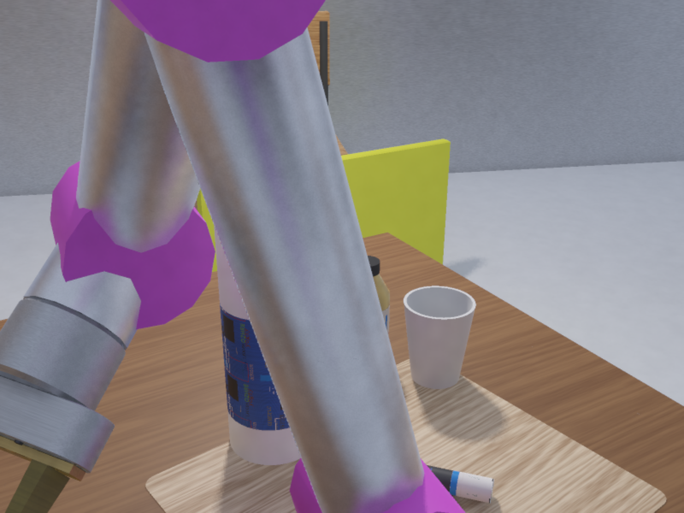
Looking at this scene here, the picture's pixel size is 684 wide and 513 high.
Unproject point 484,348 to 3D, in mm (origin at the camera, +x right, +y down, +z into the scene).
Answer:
(172, 111, 900)

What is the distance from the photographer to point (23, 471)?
69.6 centimetres

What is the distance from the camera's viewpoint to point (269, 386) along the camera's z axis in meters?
0.667

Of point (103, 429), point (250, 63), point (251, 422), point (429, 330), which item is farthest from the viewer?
point (429, 330)

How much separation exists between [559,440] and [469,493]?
5.37 inches

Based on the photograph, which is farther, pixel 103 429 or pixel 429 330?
pixel 429 330

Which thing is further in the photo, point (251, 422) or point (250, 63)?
point (251, 422)

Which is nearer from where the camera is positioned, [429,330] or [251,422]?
[251,422]

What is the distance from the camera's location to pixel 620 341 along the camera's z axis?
2170 millimetres

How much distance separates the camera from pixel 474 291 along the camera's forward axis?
1041 millimetres

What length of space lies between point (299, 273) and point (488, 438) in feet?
1.488

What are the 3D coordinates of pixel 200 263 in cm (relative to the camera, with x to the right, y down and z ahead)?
(-9.0, 0.5, 47.2)

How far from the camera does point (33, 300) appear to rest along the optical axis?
43.9cm

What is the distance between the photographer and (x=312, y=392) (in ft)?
1.290

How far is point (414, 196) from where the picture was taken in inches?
87.42

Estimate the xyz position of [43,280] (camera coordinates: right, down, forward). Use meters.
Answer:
(-0.180, 0.014, 0.448)

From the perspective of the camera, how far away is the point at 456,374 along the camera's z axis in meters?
0.819

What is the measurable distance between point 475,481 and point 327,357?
33.3 centimetres

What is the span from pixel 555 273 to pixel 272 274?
93.38 inches

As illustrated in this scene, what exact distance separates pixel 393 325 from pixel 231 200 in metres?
0.633

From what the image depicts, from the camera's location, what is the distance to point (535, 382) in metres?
0.833

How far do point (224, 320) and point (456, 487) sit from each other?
25.2 cm

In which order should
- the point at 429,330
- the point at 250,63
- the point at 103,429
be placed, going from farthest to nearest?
1. the point at 429,330
2. the point at 103,429
3. the point at 250,63
